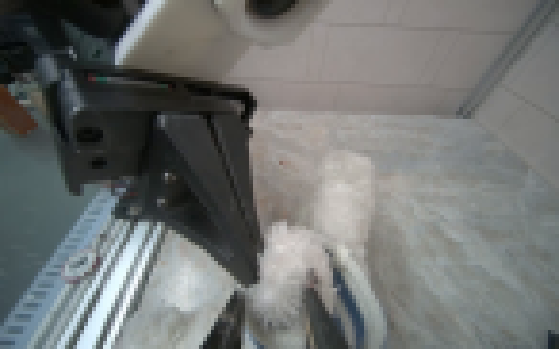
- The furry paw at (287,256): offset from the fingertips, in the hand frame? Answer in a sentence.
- Relative to the jaws and in their own frame, the furry paw at (287,256) is 1.0 centimeters right, 2.0 centimeters up and 0.6 centimeters forward.
